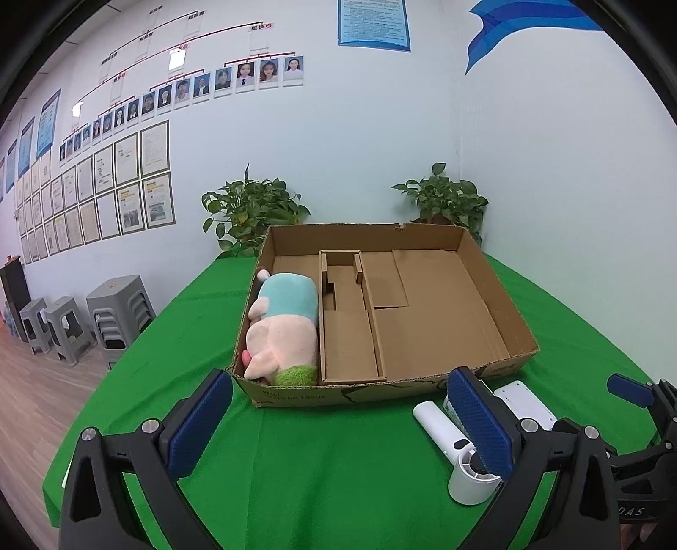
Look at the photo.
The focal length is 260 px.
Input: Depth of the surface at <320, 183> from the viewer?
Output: 1.325 metres.
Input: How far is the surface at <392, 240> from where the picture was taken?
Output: 0.588 metres.
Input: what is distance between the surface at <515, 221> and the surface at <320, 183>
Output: 0.988 metres.
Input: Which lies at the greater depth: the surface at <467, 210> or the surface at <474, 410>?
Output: The surface at <467, 210>.
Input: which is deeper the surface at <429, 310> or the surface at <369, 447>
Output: The surface at <429, 310>.
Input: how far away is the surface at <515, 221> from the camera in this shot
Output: 0.852 metres.
